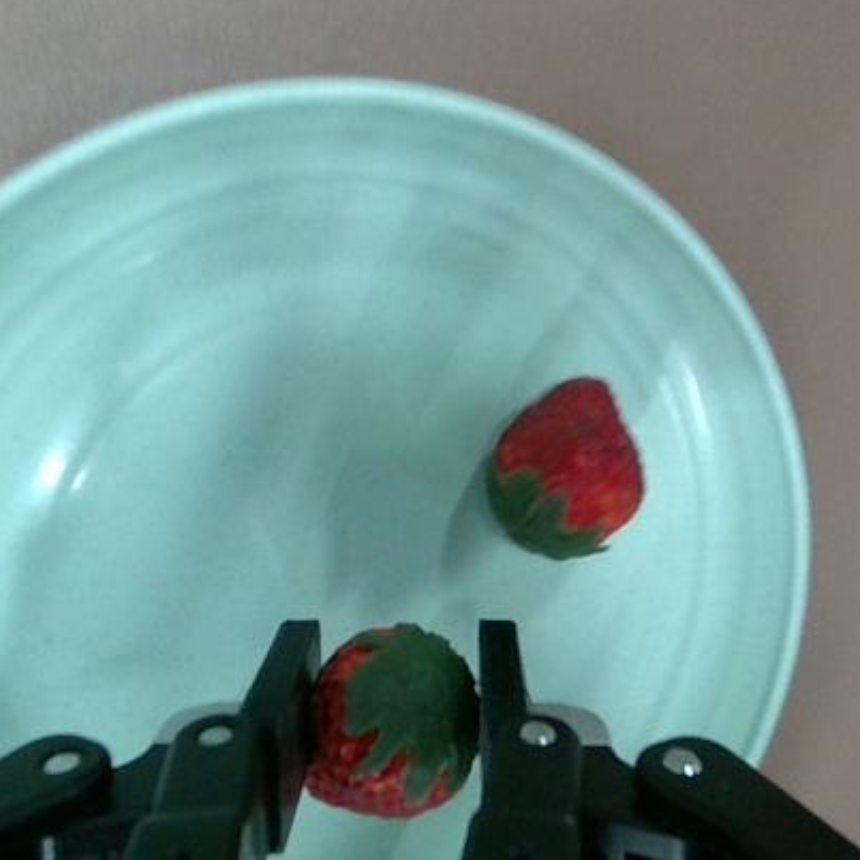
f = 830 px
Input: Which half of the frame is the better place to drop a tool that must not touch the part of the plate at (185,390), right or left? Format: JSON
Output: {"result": "right"}
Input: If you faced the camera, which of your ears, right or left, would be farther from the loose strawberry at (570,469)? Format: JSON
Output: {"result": "right"}
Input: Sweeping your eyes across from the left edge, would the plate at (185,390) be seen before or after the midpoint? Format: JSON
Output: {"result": "before"}
